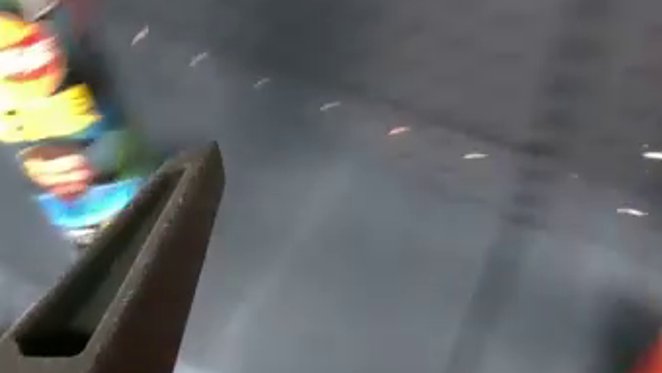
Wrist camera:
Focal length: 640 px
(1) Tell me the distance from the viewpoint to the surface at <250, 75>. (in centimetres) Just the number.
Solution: 46.9
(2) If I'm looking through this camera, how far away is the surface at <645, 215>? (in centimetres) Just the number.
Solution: 37.8
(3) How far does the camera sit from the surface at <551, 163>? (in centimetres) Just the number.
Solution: 39.2
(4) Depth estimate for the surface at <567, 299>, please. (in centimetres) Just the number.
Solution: 38.6
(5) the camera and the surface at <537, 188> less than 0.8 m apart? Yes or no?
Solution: Yes.
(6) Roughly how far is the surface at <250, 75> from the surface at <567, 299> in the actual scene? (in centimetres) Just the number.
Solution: 26.8
